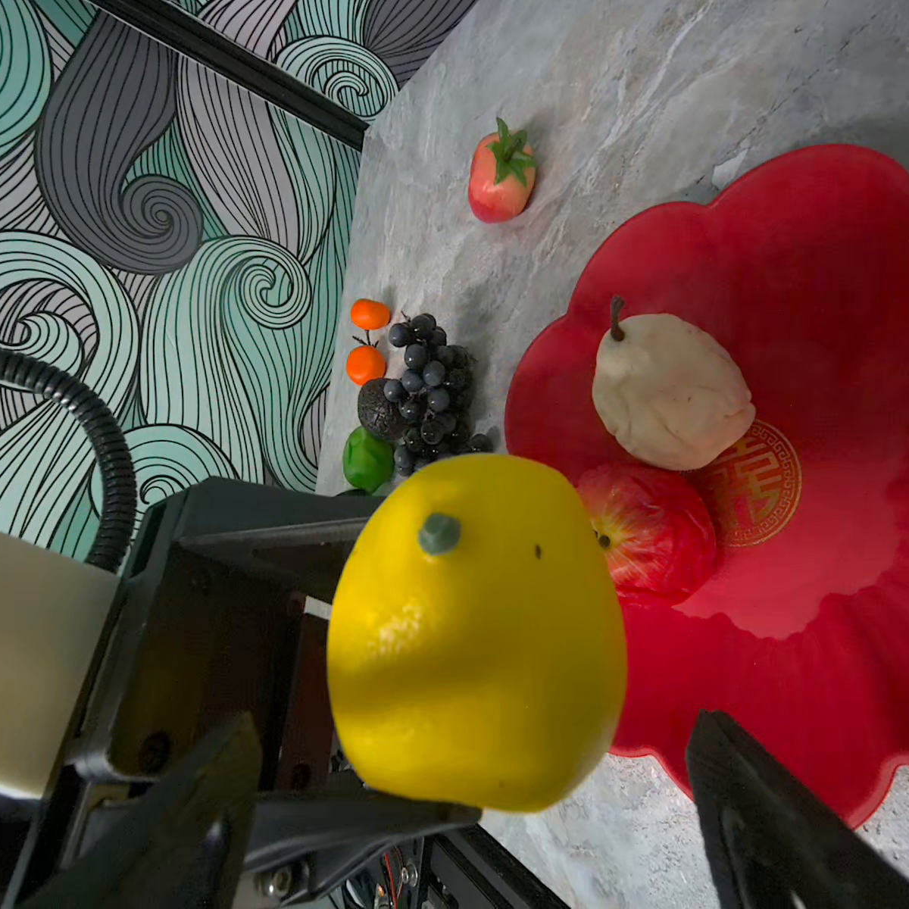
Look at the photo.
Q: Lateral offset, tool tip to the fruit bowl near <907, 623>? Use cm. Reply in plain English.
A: The off-center distance of the fruit bowl near <907, 623> from the gripper centerline is 16.0 cm right.
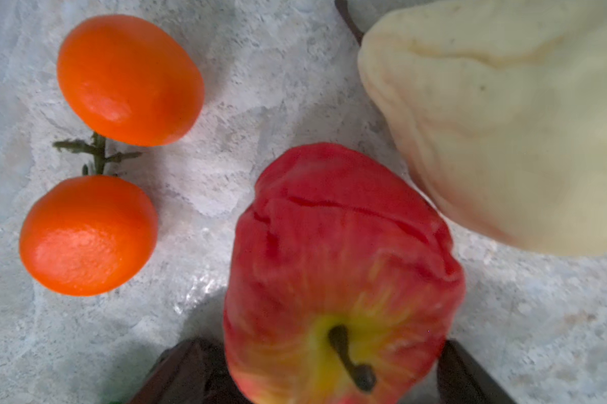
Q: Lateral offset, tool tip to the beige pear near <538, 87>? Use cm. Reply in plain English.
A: The off-center distance of the beige pear near <538, 87> from the gripper centerline is 4.5 cm right.
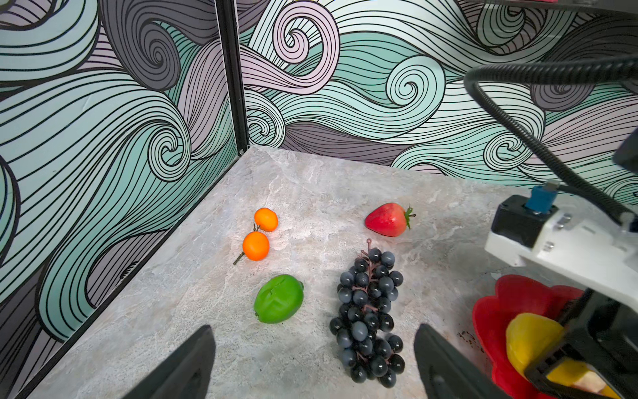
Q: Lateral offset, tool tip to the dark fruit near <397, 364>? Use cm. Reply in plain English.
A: The off-center distance of the dark fruit near <397, 364> from the gripper centerline is 9.3 cm right.
